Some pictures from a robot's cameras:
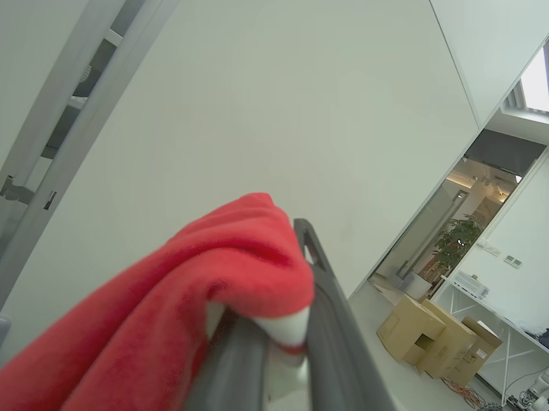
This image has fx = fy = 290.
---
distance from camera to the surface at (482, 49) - 32.6 inches.
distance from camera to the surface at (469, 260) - 128.3 inches.
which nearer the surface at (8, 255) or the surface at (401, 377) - The surface at (8, 255).
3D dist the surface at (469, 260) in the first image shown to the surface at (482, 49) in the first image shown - 122.0 inches.
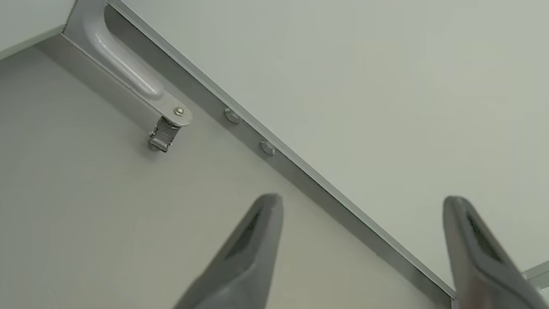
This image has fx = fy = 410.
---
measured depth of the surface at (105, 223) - 23.1 inches.
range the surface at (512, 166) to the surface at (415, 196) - 7.3 inches.
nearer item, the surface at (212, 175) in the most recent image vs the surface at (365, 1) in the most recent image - The surface at (365, 1) in the most recent image.
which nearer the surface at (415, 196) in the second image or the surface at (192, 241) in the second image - The surface at (192, 241) in the second image.
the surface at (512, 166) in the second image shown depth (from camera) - 25.9 inches.
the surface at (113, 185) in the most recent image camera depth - 24.7 inches.
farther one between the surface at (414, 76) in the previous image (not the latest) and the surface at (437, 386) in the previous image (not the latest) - The surface at (437, 386) in the previous image (not the latest).
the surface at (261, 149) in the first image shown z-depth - 24.4 inches.
